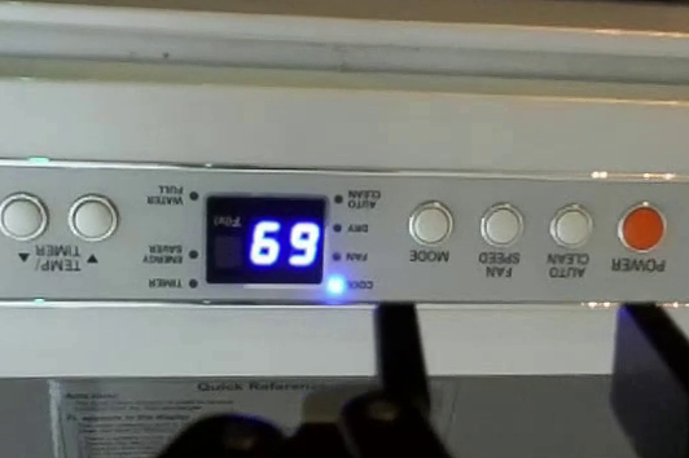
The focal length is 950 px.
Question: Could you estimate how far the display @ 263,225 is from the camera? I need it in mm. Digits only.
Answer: 325

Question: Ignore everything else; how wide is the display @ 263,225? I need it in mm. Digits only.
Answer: 40

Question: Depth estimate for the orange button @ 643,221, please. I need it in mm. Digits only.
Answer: 340

